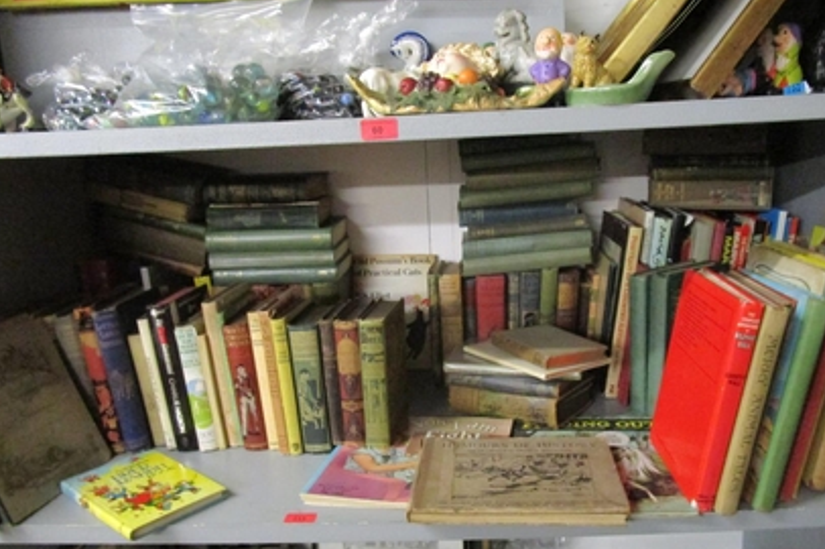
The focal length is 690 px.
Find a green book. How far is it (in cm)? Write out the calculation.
Pixel: (785, 393)
Opposite edges: (760, 511), (809, 291)
Apparent span = sqrt((809 - 760)^2 + (511 - 291)^2) = 225 px
True span: about 22.0 cm
Depth = focal length * true span / apparent span = 690 * 22.0 / 225 = 67.5 cm
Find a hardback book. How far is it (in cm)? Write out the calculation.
Pixel: (704, 381)
Opposite edges: (687, 497), (720, 275)
Apparent span = sqrt((720 - 687)^2 + (497 - 275)^2) = 224 px
True span: about 22.9 cm
Depth = focal length * true span / apparent span = 690 * 22.9 / 224 = 70.5 cm
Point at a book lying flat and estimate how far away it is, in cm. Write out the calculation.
Pixel: (519, 482)
Opposite edges: (415, 480), (622, 482)
Apparent span = sqrt((622 - 415)^2 + (482 - 480)^2) = 207 px
True span: about 22.1 cm
Depth = focal length * true span / apparent span = 690 * 22.1 / 207 = 73.7 cm
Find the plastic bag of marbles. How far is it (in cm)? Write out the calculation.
Pixel: (210, 62)
Opposite edges: (96, 125), (307, 15)
Apparent span = sqrt((307 - 96)^2 + (125 - 15)^2) = 238 px
True span: about 25.9 cm
Depth = focal length * true span / apparent span = 690 * 25.9 / 238 = 75.1 cm
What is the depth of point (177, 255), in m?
0.942
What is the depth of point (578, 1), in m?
0.987
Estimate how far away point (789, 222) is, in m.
0.895
